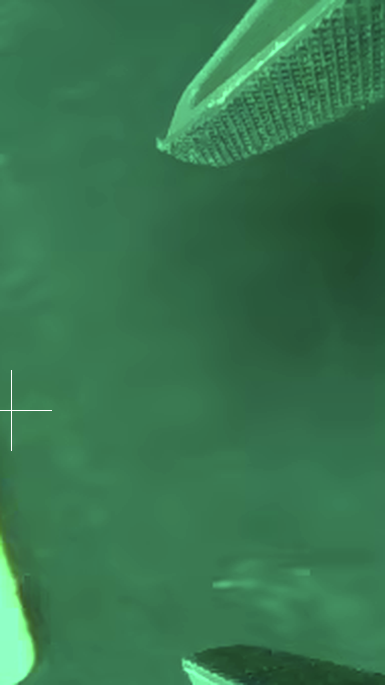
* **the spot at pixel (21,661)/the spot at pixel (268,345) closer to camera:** The spot at pixel (268,345)
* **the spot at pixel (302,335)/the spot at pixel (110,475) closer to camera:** The spot at pixel (302,335)
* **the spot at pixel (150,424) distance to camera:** 42cm
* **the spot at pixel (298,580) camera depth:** 37cm
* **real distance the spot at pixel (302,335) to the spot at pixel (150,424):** 12cm
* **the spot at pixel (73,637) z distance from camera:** 46cm
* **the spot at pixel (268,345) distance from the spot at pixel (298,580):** 14cm
